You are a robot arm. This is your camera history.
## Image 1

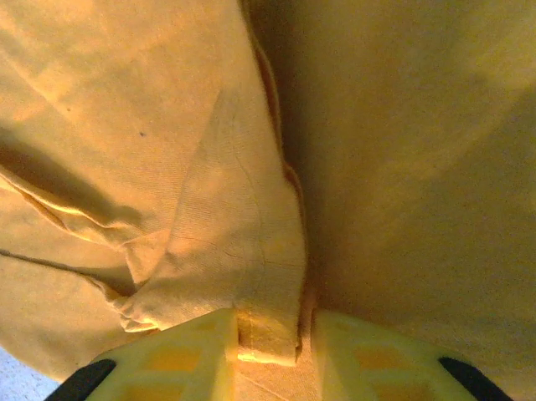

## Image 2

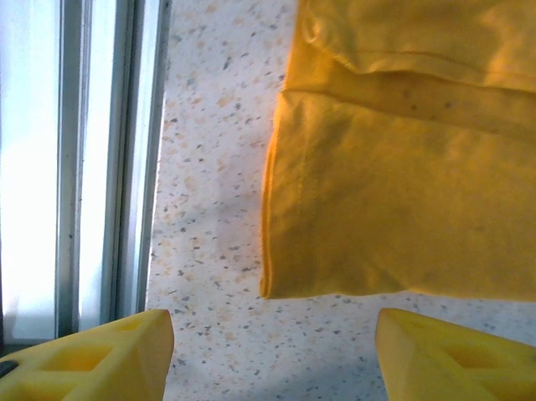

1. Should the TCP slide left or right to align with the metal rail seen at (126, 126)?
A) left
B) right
A
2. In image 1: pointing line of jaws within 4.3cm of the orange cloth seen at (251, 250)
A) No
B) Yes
B
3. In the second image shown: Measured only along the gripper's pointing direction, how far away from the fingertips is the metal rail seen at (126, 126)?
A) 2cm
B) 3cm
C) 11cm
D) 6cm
D
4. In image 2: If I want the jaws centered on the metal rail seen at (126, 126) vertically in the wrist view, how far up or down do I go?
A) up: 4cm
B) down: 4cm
A
